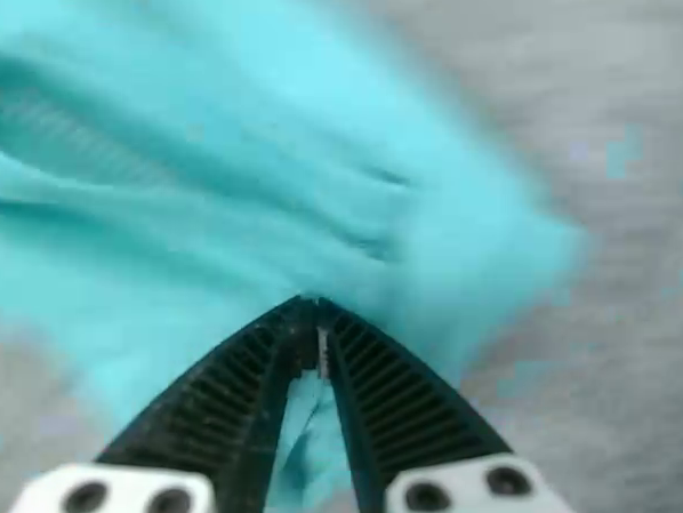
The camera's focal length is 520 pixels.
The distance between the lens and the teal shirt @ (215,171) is 12.3 cm.
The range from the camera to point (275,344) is 11.3 cm.
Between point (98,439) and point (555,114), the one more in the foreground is point (555,114).
